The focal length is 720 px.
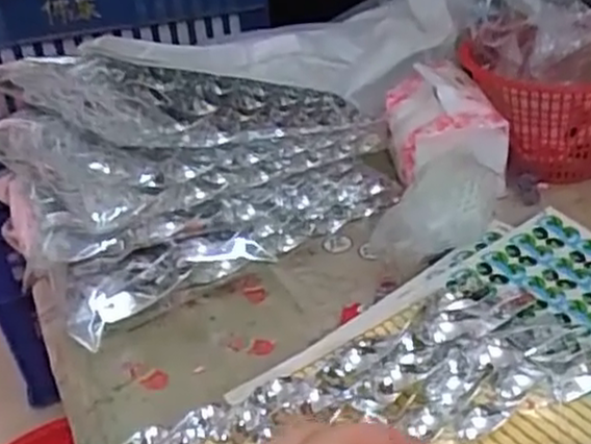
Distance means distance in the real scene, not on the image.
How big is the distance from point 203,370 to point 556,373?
25.4cm

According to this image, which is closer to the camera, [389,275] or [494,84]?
[389,275]

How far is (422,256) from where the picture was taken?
1.913 feet

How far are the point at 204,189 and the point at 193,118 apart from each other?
2.49 inches

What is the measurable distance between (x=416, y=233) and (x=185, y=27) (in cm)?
76.3

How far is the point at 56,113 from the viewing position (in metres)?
0.600

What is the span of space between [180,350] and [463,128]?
1.049 ft

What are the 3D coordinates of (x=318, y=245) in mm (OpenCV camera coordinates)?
(22, 21, 668)

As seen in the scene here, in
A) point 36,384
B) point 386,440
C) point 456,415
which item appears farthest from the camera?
point 36,384

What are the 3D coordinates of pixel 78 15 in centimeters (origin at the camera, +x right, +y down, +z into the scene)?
(-31.9, -30.8, 110.6)

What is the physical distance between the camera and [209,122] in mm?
617

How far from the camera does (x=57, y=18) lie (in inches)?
43.42

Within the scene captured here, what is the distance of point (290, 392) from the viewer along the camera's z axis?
1.570 ft

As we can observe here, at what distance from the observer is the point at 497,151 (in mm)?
671

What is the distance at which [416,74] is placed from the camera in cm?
76.6

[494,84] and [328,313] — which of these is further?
[494,84]

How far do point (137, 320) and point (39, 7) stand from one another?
0.690 meters

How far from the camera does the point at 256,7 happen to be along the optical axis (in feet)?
4.263

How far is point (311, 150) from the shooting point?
698 millimetres

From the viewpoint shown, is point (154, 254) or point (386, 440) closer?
point (386, 440)

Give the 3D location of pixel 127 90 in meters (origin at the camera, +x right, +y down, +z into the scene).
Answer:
(-0.132, -0.106, 0.591)

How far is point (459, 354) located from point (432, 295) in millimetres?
95

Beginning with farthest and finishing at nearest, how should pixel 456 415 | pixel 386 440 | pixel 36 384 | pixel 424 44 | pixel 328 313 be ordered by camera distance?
pixel 36 384
pixel 424 44
pixel 328 313
pixel 456 415
pixel 386 440
